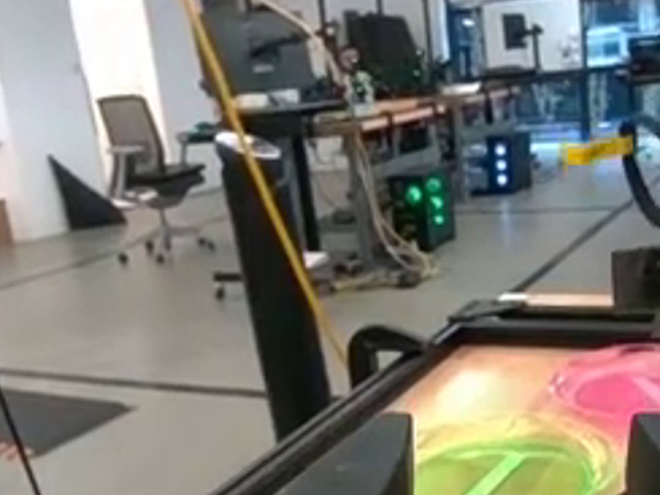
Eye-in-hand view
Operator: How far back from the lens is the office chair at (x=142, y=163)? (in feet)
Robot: 20.9
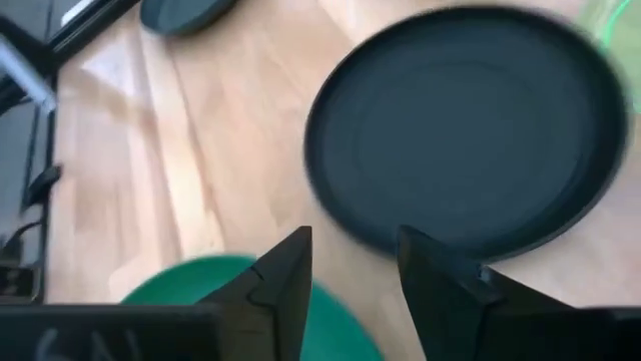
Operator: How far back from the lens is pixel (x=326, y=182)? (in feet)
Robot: 0.8
